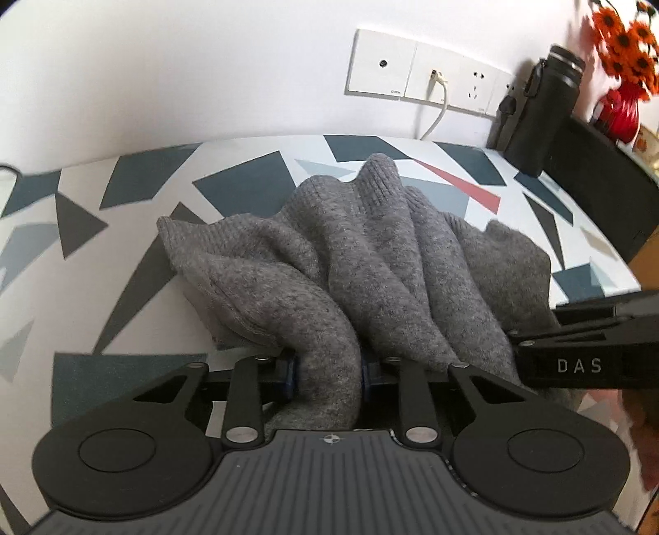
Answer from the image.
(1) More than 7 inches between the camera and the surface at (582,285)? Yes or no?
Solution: Yes.
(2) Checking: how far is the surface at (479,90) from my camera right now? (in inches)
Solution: Approximately 15.3 inches.
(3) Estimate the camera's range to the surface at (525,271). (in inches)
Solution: Approximately 6.1 inches.
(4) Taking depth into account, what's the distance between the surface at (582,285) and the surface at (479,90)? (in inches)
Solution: Approximately 13.2 inches.
